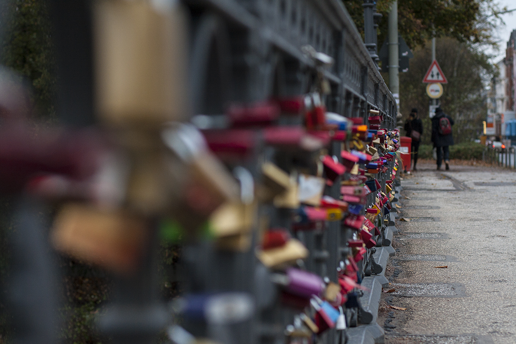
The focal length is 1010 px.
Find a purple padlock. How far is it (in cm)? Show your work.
Pixel: (304, 283)
Edges: (287, 276), (323, 289)
Apparent size = sqrt((323 - 287)^2 + (289 - 276)^2) = 38 px
Real size ≈ 3.5 cm
Distance from the camera = focal length * real size / apparent size = 1010 * 3.5 / 38 = 93.0 cm
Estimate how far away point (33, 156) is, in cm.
73.6
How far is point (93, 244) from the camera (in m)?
0.731
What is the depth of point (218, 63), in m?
0.820
